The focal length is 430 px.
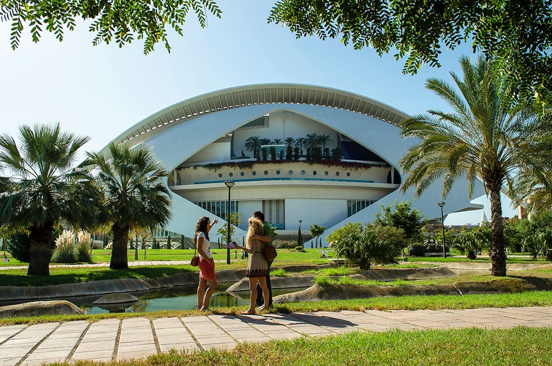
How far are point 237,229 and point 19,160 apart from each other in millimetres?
27523

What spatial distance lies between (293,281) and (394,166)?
34193 millimetres

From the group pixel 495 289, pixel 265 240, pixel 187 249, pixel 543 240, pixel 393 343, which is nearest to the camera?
pixel 393 343

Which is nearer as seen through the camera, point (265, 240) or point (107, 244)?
point (265, 240)

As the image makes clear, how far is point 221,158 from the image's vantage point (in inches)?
1960

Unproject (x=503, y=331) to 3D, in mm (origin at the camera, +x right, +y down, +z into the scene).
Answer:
(2552, 1663, 4865)

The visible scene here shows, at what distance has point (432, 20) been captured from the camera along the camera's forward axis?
4.41 meters

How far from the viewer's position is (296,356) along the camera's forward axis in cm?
376

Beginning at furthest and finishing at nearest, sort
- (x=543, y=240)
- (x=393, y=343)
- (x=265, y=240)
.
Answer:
(x=543, y=240), (x=265, y=240), (x=393, y=343)

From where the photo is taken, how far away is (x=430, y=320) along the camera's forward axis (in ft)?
19.5

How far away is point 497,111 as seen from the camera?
13934mm

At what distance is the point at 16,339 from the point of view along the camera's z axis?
4.72 meters

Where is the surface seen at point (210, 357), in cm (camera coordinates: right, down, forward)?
(-56, 150, 372)

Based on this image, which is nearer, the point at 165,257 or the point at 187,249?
the point at 165,257

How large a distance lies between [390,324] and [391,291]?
16.0ft

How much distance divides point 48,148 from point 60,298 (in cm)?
479

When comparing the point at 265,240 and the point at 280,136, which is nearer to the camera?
the point at 265,240

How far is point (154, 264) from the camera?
66.1ft

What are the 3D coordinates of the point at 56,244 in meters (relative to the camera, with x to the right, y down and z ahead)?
(-10.98, 3.09, 21.55)

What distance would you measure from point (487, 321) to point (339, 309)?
213cm

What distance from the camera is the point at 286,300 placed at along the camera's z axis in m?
9.31

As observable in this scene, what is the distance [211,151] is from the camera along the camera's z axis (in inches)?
1975

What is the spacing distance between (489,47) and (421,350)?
125 inches
